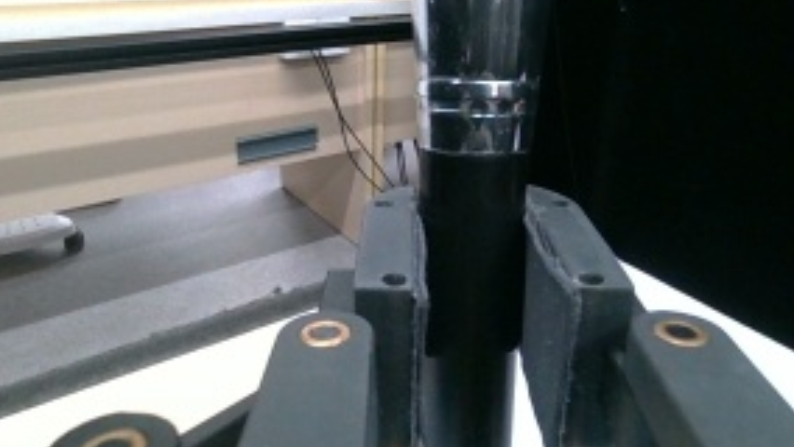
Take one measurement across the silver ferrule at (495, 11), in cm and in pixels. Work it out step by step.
Physical size: about 2.0 cm
Endpoints: (415, 11), (549, 11)
Apparent size = 549 - 415 = 134 px
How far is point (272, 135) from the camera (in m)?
1.474
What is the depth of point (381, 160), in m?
1.702
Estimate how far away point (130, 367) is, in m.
1.323
